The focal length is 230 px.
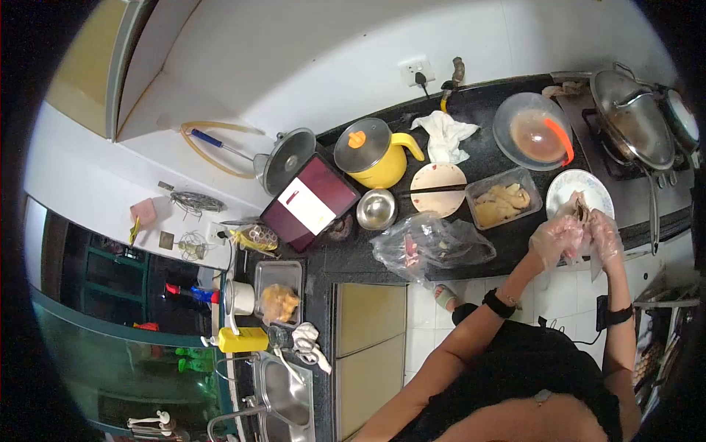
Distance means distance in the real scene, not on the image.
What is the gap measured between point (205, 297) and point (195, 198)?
18.50 inches

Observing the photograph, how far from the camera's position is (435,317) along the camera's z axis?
119.8cm

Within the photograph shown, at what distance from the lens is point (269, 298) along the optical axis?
2.140 feet

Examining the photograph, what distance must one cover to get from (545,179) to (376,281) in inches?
21.45

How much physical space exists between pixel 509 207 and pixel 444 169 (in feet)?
0.674

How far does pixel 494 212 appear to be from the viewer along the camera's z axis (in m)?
0.476

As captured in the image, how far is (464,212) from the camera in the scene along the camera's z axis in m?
0.532

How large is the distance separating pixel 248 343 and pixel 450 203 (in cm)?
79.7

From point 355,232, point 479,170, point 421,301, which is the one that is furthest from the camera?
point 421,301

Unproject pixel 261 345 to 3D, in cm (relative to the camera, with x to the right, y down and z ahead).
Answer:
(-39.3, 47.1, 67.8)

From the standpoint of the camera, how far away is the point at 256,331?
691mm

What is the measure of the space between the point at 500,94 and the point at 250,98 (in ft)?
2.967

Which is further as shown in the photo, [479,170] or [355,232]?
[355,232]

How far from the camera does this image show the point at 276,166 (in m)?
0.677

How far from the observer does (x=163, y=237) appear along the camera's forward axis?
0.593m

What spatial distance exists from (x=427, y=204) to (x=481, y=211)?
152 millimetres

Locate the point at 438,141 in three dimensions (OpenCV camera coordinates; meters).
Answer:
(0.209, -0.225, 0.604)

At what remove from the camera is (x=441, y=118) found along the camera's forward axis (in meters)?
0.606

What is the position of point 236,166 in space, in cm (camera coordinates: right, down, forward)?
(-43.3, -17.6, 64.7)

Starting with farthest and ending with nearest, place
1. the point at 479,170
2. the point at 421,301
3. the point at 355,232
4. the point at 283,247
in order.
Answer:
1. the point at 421,301
2. the point at 283,247
3. the point at 355,232
4. the point at 479,170

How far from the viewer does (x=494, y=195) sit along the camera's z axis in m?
0.468

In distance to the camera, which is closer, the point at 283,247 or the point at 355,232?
the point at 355,232
